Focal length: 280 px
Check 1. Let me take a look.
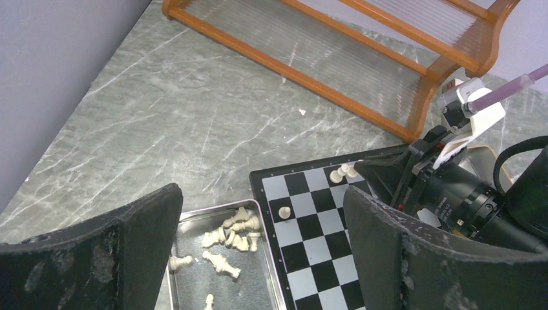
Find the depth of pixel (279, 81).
494 millimeters.
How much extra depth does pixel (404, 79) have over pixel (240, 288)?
217 millimeters.
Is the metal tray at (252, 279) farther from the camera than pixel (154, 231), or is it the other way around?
The metal tray at (252, 279).
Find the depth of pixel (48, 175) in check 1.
355 millimeters.
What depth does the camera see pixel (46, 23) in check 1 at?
340 millimeters.
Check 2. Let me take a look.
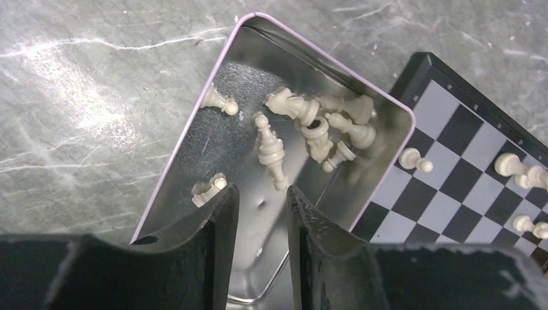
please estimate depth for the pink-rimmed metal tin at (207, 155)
186 millimeters.
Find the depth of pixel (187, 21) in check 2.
161 millimeters.
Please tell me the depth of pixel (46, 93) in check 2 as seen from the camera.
156 millimeters.
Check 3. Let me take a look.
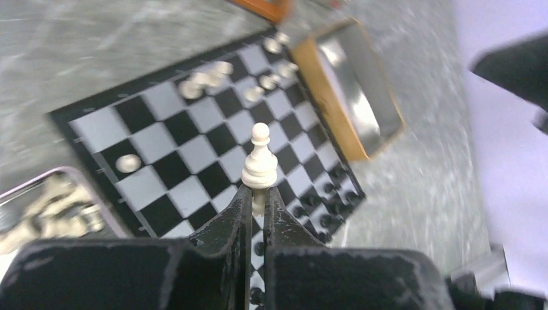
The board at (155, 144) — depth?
272 millimeters.
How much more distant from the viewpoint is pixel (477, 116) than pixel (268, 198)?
606 millimeters.
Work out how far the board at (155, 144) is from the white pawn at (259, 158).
175 millimeters.
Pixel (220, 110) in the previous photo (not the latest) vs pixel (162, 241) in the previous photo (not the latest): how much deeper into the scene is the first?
103 millimeters.
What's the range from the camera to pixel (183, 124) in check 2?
178 millimeters.
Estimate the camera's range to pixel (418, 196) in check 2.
222 millimeters.
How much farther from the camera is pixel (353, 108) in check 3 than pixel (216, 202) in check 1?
69 millimeters.
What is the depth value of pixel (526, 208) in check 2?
258 millimeters.
